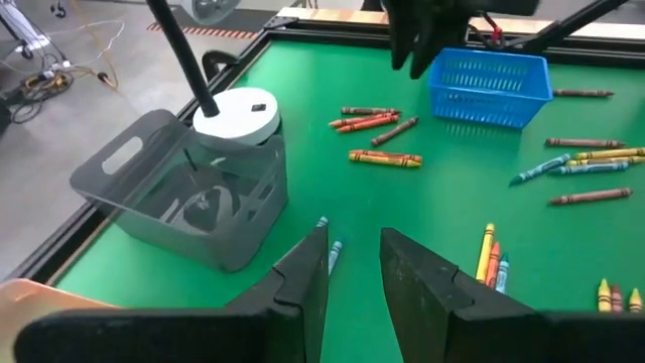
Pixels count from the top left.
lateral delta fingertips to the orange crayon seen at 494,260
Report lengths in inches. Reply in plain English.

Measured left/right from the fingertips, the orange crayon seen at 494,260 sits 6.0 in to the right.

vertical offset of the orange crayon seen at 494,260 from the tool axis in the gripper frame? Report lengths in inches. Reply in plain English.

The up/down move of the end effector in its own frame that lines it up with the orange crayon seen at 494,260 is 4.8 in down.

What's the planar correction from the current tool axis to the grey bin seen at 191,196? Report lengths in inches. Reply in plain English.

In the gripper's own frame, pointing the fingers straight at the grey bin seen at 191,196 calls for a shift of 7.1 in to the left and 3.9 in down.

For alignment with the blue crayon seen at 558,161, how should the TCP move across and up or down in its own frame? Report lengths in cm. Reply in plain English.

The alignment correction needed for the blue crayon seen at 558,161 in the gripper's frame is 27.4 cm to the right and 5.3 cm down.

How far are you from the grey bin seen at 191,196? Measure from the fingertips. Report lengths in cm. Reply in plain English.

The grey bin seen at 191,196 lies roughly 35.1 cm from the fingertips.

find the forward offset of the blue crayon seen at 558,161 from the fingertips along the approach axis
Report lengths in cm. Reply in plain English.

The remaining forward travel before the fingers are even with the blue crayon seen at 558,161 is 28.5 cm.

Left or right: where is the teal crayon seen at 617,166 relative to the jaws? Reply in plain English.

With respect to the fingers, the teal crayon seen at 617,166 is located on the right.

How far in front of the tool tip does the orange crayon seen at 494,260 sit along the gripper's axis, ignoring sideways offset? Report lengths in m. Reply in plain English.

The along-axis distance from the fingertips to the orange crayon seen at 494,260 works out to 0.175 m.

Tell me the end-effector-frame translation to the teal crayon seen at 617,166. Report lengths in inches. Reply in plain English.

In the end effector's own frame, reaching the teal crayon seen at 617,166 takes a move of 13.2 in to the right, 2.2 in down and 10.8 in forward.

